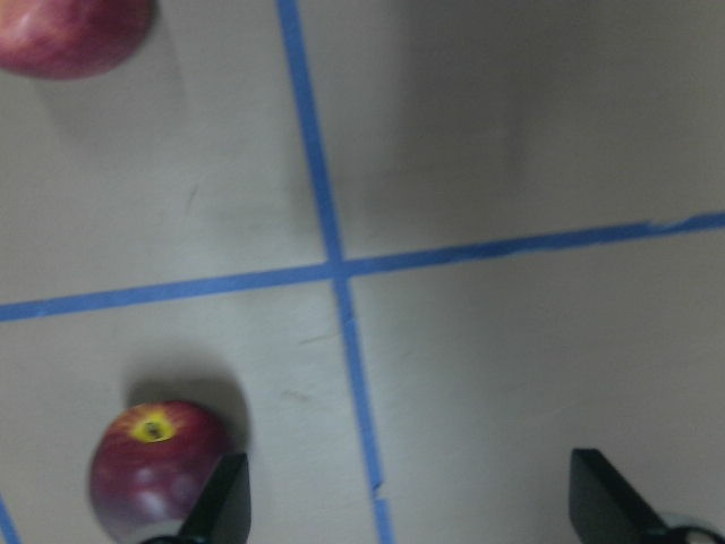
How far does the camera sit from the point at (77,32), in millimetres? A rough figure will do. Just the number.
205
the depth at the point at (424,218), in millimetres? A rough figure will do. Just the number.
264
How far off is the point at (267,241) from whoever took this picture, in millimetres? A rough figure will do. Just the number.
263
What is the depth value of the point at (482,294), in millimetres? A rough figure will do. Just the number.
278
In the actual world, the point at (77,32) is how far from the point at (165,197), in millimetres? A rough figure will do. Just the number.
78
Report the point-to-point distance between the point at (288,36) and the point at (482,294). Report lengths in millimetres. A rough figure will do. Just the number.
158
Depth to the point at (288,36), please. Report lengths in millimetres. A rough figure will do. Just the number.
235
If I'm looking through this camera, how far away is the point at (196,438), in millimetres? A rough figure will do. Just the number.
268
